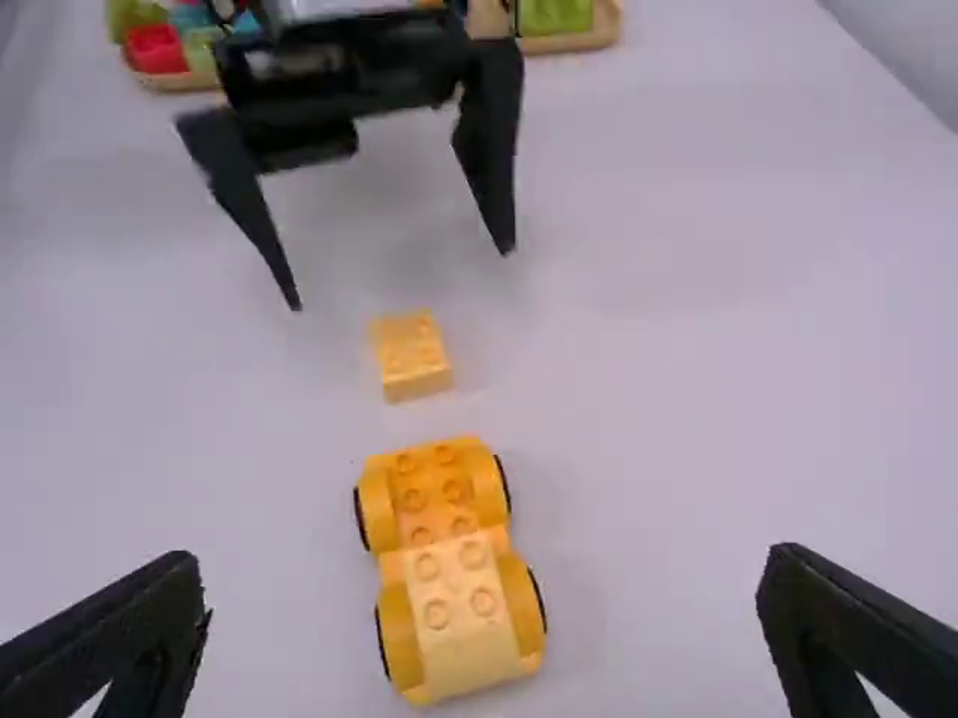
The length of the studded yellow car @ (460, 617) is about 9.4cm.
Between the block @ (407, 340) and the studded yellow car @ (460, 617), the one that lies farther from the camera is the block.
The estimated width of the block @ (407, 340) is 3.1cm.
